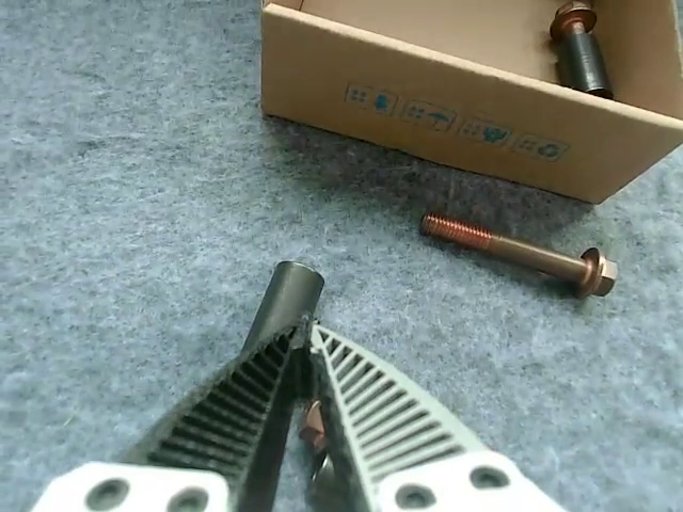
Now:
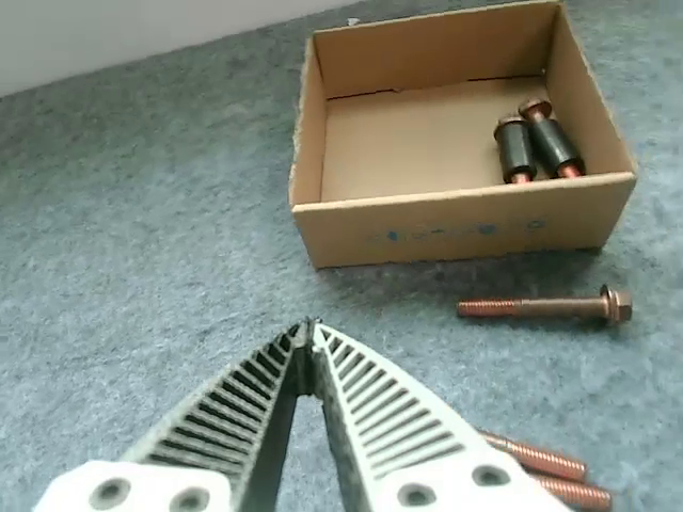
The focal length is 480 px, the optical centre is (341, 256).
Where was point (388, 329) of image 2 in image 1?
[334, 220]
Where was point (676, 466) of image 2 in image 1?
[597, 462]
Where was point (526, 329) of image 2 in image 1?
[490, 270]
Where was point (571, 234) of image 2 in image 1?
[577, 180]
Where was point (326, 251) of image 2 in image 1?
[286, 91]
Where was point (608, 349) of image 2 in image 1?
[568, 320]
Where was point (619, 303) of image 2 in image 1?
[604, 274]
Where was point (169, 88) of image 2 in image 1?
out of view
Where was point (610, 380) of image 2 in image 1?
[560, 354]
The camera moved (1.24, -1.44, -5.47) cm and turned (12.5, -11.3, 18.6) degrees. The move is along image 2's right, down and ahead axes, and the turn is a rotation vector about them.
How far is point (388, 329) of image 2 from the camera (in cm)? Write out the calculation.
Match in image 1: (334, 220)
Lens distortion: small
With the camera's turn undone = (334, 220) rotated by (-12.5, 11.3, -18.6) degrees = (434, 313)
Parallax in x = 434 - 388 = 46 px
Pixels from centre = 434 - 341 = 93 px
Depth = (focal length * move right - pixels from centre * move ahead) / parallax = (480 * 1.24 - 93 * (-5.47)) / 46 = (595.2 - (-508.71)) / 46 = 1103.91 / 46 = 24.0 cm
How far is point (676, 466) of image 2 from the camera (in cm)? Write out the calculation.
Match in image 1: (597, 462)
Lens distortion: small
With the camera's turn undone = (597, 462) rotated by (-12.5, 11.3, -18.6) degrees = (869, 504)
Parallax in x = 869 - 676 = 193 px
Pixels from centre = 869 - 341 = 528 px
Depth = (focal length * move right - pixels from centre * move ahead) / parallax = (480 * 1.24 - 528 * (-5.47)) / 193 = (595.2 - (-2888.16)) / 193 = 3483.36 / 193 = 18.0 cm
